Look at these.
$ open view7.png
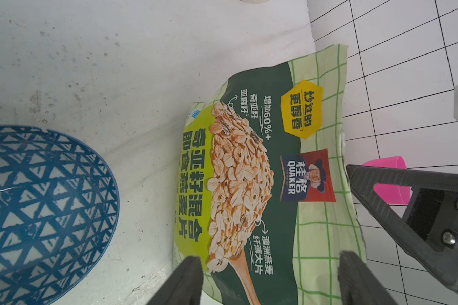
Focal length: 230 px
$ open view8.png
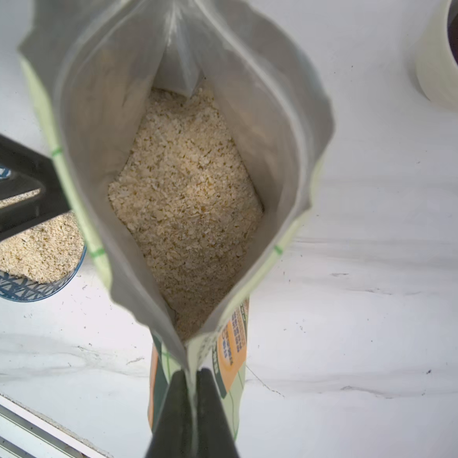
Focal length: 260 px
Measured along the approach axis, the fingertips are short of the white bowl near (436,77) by 0.202 meters.
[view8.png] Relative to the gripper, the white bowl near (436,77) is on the right.
